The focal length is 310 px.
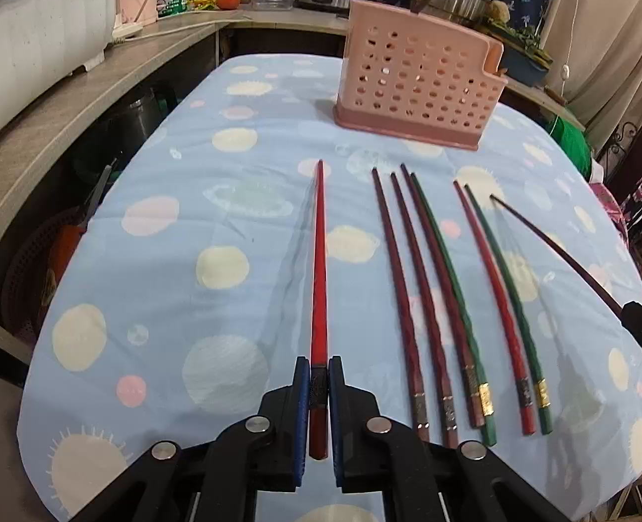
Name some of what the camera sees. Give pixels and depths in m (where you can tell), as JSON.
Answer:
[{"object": "wooden counter", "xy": [19, 161]}, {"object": "pink perforated utensil basket", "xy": [418, 96], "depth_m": 0.280}, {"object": "bright red chopstick", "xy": [319, 271]}]

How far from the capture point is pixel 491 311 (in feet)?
0.649

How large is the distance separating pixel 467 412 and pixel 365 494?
7.8 cm

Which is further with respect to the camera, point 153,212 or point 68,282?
point 153,212

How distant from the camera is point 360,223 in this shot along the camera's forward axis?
230 millimetres

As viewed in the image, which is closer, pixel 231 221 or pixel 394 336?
pixel 394 336

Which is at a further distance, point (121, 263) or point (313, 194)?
point (313, 194)

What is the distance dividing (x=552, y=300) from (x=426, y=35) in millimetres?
269

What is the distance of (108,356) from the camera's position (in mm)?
144

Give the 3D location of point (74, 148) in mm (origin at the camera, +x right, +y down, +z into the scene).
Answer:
(-515, -250, 459)

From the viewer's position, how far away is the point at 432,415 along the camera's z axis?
15.0cm

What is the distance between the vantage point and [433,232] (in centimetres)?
23.2

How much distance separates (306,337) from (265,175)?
0.145 meters

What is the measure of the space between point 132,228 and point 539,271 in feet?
1.135

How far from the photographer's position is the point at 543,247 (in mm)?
251

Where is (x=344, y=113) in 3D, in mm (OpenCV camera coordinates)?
(26, -162, 309)

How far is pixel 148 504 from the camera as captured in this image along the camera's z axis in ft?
0.126

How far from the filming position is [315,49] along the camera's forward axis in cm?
67.5
